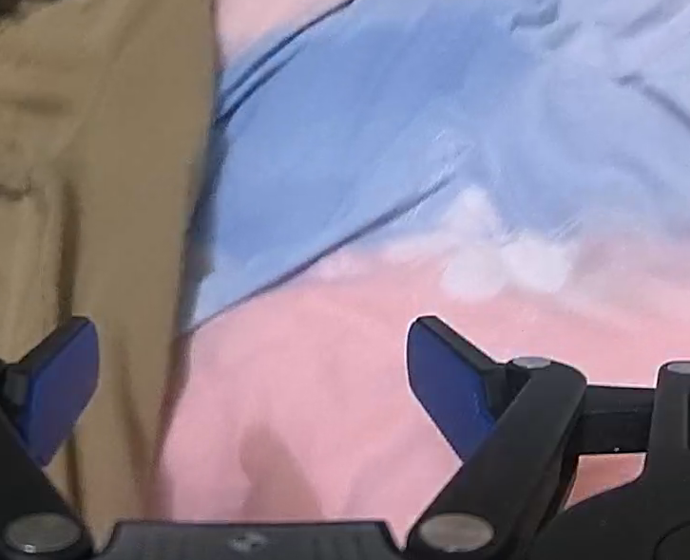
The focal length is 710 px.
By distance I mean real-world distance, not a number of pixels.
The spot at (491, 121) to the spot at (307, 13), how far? approx. 15.6 centimetres
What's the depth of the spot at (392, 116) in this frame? approx. 31.8 centimetres
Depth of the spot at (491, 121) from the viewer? approx. 29.3 centimetres
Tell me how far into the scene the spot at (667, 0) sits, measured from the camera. approx. 31.1 centimetres
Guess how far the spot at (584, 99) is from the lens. approx. 28.8 centimetres
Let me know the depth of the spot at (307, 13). approx. 39.1 centimetres
